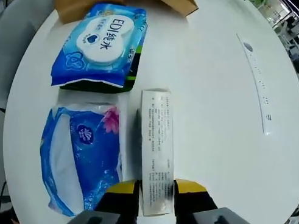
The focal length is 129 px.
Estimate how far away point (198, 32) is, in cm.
21.7
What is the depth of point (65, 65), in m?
0.118
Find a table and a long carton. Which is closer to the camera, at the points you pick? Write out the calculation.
Table: at (216, 102), depth ≈ 19.4 cm
Long carton: at (157, 151), depth ≈ 10.6 cm
Comparison: 10.6 < 19.4
Closer: long carton
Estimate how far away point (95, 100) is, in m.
0.164
